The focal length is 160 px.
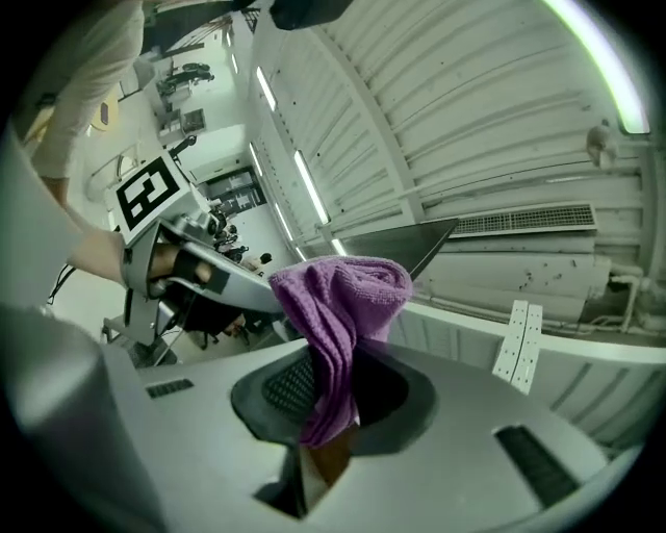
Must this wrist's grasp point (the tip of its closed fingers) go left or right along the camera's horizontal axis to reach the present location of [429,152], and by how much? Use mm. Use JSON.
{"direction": "right", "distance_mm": 766}

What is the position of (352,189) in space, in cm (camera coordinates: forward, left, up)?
(202.1, -19.8, 104.2)

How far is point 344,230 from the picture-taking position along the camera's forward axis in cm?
268.6

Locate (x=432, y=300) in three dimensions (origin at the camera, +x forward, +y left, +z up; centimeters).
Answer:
(128.1, -85.5, -31.0)

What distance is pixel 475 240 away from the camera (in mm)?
861

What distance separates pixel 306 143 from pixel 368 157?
1450mm

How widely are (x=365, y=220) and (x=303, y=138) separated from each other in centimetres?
187.2

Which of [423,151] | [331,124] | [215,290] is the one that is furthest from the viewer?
[331,124]

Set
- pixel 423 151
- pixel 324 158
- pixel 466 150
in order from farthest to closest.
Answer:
pixel 324 158, pixel 423 151, pixel 466 150

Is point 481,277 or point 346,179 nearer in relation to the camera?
point 481,277

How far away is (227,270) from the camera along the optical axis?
0.373 feet

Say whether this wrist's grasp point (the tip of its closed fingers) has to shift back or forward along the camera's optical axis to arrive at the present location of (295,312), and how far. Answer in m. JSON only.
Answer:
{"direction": "back", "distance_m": 0.020}

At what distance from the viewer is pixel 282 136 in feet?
8.139

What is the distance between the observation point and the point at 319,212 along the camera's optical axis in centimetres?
222.6

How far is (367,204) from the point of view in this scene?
193.2cm

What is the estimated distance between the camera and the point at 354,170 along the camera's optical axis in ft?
5.930

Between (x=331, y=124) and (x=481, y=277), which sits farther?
(x=331, y=124)

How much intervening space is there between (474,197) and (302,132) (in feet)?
8.958

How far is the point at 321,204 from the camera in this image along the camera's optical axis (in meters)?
2.126

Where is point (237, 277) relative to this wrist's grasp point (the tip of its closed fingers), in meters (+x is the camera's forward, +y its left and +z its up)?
(0.011, 0.076, 0.044)

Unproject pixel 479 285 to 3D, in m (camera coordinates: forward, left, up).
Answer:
(0.894, -1.009, -0.141)

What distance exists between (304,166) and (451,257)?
6.990 ft

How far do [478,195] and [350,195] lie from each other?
1.587 meters

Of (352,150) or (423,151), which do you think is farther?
(352,150)

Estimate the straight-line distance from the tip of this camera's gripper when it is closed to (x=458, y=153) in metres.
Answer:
1.478

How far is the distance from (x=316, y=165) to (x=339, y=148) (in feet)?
2.280

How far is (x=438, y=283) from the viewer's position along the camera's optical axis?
120.8cm
